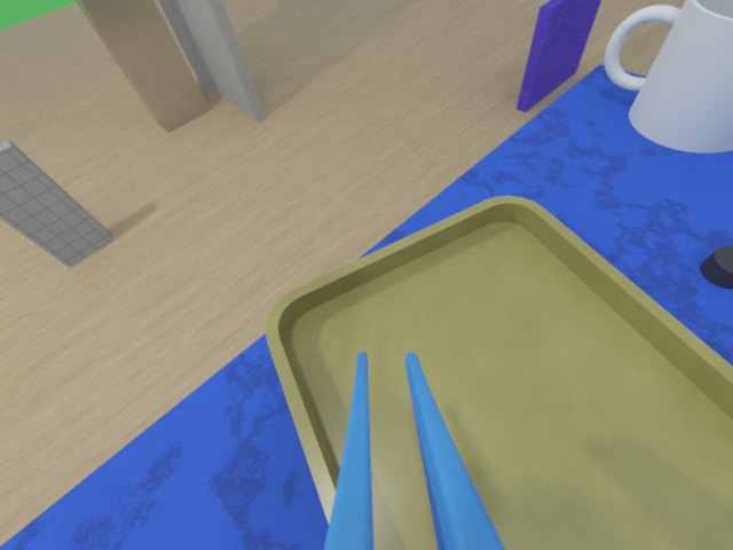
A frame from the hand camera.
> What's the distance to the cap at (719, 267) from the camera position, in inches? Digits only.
8
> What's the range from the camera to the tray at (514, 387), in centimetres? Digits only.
18
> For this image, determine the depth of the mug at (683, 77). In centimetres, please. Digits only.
24
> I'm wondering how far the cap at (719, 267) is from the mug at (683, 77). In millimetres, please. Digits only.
142
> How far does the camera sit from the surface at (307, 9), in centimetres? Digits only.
225
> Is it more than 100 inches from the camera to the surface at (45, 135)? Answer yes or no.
no
